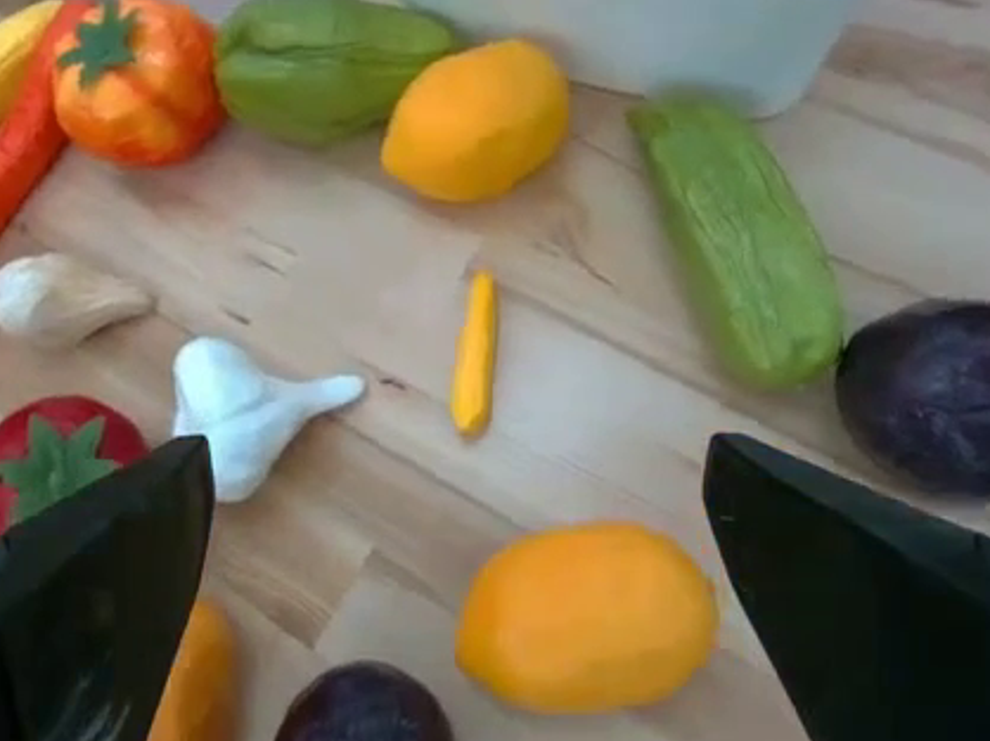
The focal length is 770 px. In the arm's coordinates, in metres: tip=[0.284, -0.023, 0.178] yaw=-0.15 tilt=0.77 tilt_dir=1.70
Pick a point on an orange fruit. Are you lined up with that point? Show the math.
Orange fruit: pixel (586, 616)
Spot straight below the gripper: (543, 563)
Gap right in the image: about 0.012 m
Gap up in the image: about -0.016 m
Image right, in the arm's axes = (cos(yaw), sin(yaw)) = (cos(-0.15), sin(-0.15)) = (0.989, -0.149)
Image up, in the arm's axes = (-sin(yaw), cos(yaw)) = (0.149, 0.989)
Move = gap right * image right + gap up * image up = 0.012 * (0.989, -0.149) + (-0.016) * (0.149, 0.989) = (0.009, -0.018) m
Target = tip + move = (0.284, -0.023) + (0.009, -0.018) = (0.293, -0.041) m
Length of the move = sqrt(0.009^2 + (-0.018)^2) = 0.02012 m
Lined up (within 0.02 m)? 0.02012 >= 0.02, so no
